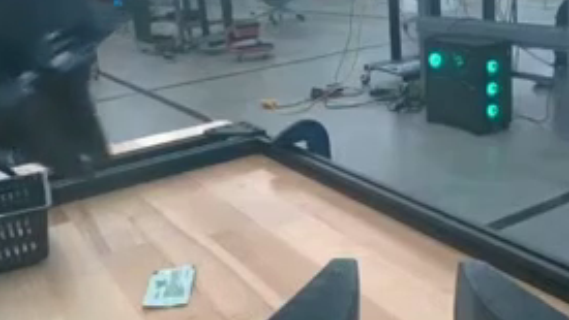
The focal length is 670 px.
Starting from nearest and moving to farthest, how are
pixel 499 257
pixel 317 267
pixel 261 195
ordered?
pixel 499 257 < pixel 317 267 < pixel 261 195

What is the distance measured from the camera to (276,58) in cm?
482.1

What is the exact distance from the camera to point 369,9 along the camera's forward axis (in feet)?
16.217

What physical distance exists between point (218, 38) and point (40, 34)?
15.382 ft

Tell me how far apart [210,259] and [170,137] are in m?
0.361

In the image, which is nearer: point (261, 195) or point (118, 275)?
point (118, 275)

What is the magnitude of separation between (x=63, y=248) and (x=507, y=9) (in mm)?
3852

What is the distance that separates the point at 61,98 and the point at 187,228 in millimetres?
231

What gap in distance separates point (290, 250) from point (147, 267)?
0.121 m

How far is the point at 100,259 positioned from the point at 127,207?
0.399ft

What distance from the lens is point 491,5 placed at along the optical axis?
151.88 inches

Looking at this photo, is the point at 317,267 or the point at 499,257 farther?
the point at 317,267

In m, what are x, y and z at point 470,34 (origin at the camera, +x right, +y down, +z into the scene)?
(0.991, -0.668, 3.494)

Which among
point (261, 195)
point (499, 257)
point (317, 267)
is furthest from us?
point (261, 195)

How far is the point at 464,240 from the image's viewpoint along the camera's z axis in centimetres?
53.3

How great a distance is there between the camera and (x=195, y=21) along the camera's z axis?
16.329 feet

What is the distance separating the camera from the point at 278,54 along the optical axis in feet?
15.889

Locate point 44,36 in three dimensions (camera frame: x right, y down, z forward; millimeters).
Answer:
(-145, -75, 423)

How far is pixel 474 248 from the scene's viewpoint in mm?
522

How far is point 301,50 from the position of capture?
4.891 meters

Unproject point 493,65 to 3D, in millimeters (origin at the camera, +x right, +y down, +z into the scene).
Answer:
(1068, -484, 3342)

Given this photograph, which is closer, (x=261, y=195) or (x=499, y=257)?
(x=499, y=257)

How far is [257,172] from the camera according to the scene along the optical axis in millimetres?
781
